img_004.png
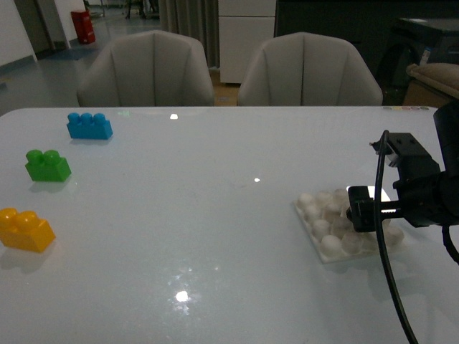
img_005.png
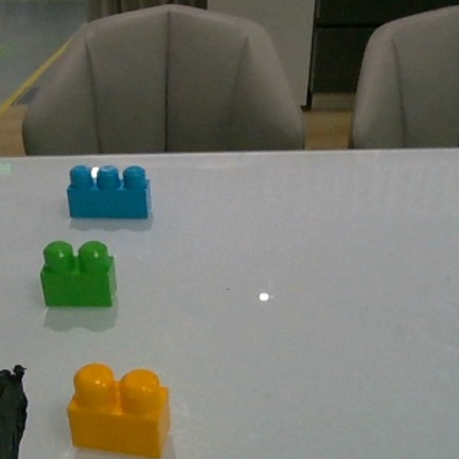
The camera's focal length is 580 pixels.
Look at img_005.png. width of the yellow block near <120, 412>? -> I'd say 6.7 cm.
